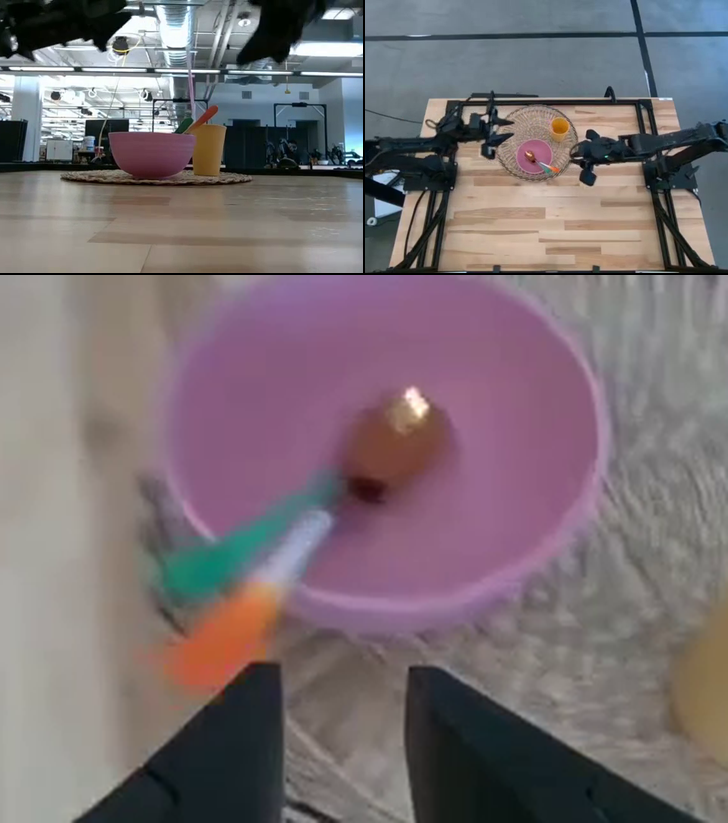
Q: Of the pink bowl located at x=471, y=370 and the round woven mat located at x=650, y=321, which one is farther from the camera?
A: As for the round woven mat located at x=650, y=321 and the pink bowl located at x=471, y=370, the farther away is the round woven mat.
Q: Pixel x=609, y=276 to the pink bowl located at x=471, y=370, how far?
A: The 3D distance between pixel x=609, y=276 and the pink bowl located at x=471, y=370 comes to 14.9 centimeters.
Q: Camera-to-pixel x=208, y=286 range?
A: Pixel x=208, y=286 is at a depth of 41.8 centimeters.
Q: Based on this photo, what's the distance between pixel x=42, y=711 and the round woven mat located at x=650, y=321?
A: The vector from pixel x=42, y=711 to the round woven mat located at x=650, y=321 has a length of 33.3 centimeters.
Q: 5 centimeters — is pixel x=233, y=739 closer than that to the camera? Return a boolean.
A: false
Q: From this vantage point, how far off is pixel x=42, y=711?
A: The camera sees pixel x=42, y=711 at a depth of 29.5 centimeters.
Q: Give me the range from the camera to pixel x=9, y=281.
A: From the lens, pixel x=9, y=281 is about 41.1 centimeters away.
